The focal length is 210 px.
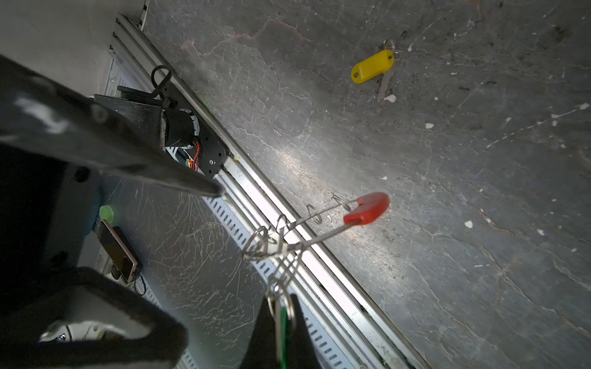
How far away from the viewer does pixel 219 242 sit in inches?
16.26

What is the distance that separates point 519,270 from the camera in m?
0.219

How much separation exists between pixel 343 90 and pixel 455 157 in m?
0.149

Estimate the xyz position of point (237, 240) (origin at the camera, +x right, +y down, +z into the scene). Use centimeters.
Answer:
(-8.5, 9.9, 39.2)

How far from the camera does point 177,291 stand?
1.642ft

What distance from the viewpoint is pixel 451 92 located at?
0.223 m

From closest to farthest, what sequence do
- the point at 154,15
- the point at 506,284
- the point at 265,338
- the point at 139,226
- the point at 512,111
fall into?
the point at 265,338 → the point at 512,111 → the point at 506,284 → the point at 154,15 → the point at 139,226

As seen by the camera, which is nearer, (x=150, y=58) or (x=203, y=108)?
(x=203, y=108)

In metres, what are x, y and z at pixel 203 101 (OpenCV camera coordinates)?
(-0.147, -0.146, 0.386)

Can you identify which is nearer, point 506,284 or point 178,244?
point 506,284

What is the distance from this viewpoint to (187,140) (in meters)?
0.375

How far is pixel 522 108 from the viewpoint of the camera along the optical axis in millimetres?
201

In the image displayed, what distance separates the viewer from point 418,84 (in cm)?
23.5

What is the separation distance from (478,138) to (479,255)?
0.122 meters

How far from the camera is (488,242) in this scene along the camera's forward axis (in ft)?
0.744

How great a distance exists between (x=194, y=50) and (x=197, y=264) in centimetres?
40.1

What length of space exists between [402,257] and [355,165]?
5.00 inches

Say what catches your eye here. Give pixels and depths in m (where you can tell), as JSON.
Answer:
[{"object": "keyring", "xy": [368, 208]}, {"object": "table", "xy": [372, 66], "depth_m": 0.249}, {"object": "green-tagged key", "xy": [285, 322], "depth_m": 0.070}]
